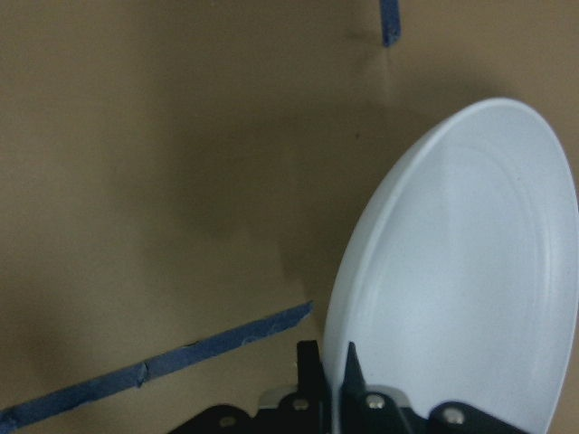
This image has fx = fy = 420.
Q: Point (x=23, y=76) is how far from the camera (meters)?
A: 0.141 meters
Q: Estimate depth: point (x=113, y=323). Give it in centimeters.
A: 17.0 centimeters
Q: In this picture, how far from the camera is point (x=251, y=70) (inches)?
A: 6.6 inches
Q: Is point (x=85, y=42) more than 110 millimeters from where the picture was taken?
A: yes
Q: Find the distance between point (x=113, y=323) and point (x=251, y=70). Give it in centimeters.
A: 11.6 centimeters
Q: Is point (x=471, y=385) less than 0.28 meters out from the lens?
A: yes
